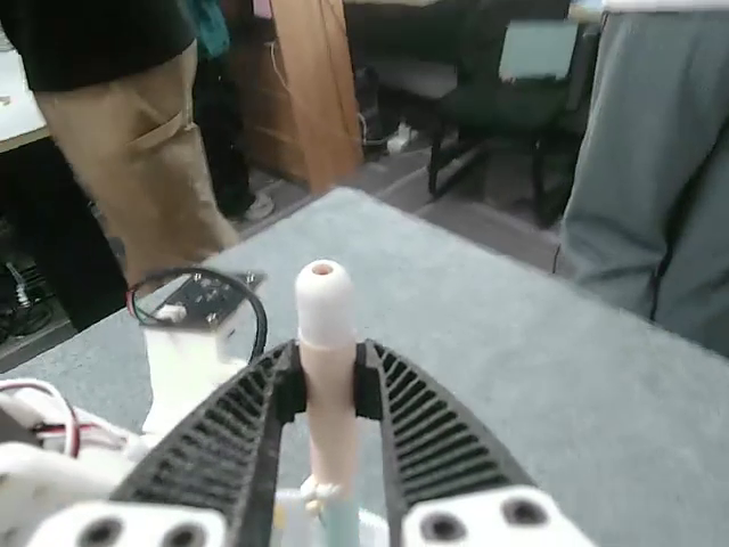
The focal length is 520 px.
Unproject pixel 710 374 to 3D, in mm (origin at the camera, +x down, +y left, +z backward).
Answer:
(92, -300, -443)

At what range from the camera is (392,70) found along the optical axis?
6.868 feet

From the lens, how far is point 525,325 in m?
0.511

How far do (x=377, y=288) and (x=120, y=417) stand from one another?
11.39 inches

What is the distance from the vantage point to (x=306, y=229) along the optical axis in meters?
0.688

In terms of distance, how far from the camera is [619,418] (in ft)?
1.393

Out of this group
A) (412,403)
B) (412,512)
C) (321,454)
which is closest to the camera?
(412,512)

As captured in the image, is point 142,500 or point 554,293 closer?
point 142,500

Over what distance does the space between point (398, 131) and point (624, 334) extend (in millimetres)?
1730

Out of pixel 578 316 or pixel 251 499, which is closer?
pixel 251 499

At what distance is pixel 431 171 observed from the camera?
172.7cm

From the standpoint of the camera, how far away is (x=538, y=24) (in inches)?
55.30

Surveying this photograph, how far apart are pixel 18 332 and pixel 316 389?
5.569 feet

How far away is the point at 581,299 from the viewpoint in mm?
527

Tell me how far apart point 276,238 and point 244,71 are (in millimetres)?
1340

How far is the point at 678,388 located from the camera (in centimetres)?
43.8

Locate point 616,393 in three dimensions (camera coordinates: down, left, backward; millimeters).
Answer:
(108, -219, -442)
